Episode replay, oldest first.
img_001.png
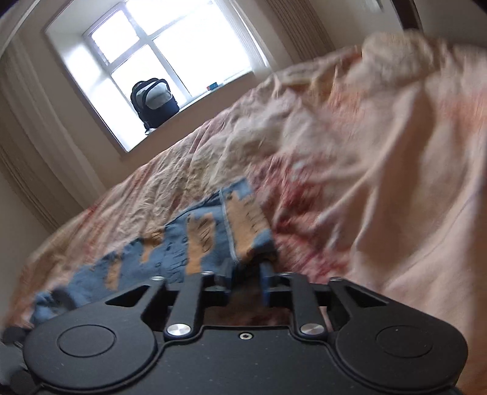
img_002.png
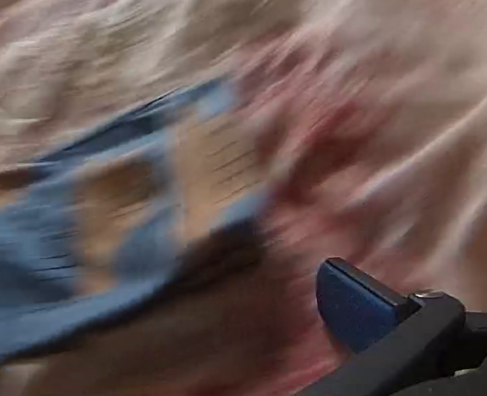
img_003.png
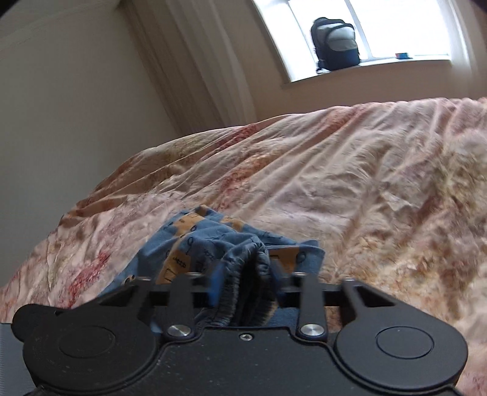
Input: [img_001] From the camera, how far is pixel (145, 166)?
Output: 0.621 meters.
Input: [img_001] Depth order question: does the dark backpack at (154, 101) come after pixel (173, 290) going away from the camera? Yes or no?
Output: Yes.
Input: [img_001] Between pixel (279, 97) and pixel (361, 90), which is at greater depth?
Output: Pixel (279, 97).
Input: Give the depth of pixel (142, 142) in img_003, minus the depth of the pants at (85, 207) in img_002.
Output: 1.848 meters.
